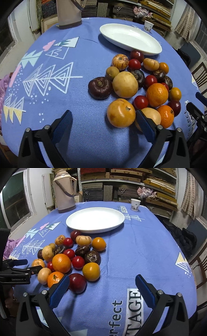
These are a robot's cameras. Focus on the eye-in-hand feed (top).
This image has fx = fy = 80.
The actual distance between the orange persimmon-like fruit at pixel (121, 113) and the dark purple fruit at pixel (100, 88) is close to 2.2 inches.
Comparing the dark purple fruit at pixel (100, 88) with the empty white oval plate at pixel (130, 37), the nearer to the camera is the dark purple fruit.
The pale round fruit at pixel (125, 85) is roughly 1.6 inches across.
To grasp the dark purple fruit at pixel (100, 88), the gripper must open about 1.6 inches.
